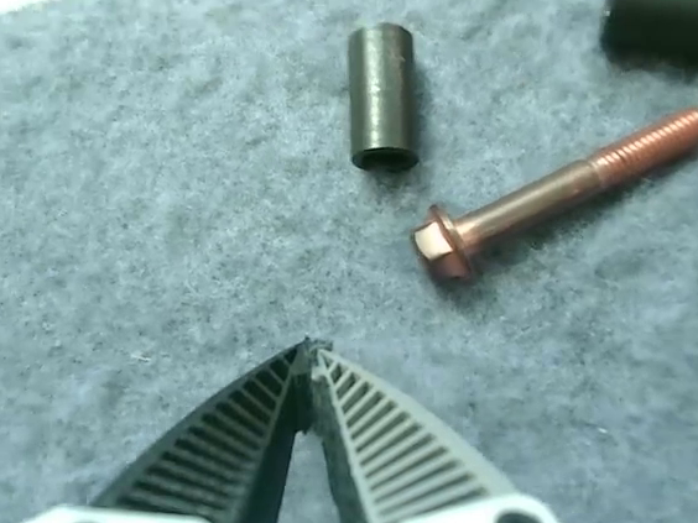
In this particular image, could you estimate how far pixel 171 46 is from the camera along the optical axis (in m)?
0.172

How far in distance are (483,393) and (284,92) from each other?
0.325 feet

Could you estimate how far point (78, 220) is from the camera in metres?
0.169

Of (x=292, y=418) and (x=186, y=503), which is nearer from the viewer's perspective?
(x=186, y=503)

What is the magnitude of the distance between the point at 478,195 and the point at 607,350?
4.8 centimetres

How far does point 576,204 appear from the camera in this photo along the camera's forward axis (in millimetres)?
134

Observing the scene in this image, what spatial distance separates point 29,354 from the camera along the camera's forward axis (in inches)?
6.49

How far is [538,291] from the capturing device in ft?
0.452

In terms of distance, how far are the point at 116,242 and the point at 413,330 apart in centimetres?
9.1

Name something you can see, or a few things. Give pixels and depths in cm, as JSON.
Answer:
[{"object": "flanged bolt", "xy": [561, 194], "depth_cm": 13.2}, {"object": "lone sleeve", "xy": [381, 95], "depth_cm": 13.9}]

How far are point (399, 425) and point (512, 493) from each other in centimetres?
2.4

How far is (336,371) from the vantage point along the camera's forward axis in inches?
4.69

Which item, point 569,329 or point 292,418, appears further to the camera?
point 569,329

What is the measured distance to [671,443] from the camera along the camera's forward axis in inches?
4.99

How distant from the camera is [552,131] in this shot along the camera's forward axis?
14.4 centimetres

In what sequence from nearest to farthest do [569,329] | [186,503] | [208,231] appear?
[186,503] < [569,329] < [208,231]

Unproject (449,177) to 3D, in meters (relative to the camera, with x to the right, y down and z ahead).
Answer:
(0.026, -0.022, 0.147)

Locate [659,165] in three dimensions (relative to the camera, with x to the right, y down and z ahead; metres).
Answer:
(0.074, -0.023, 0.134)
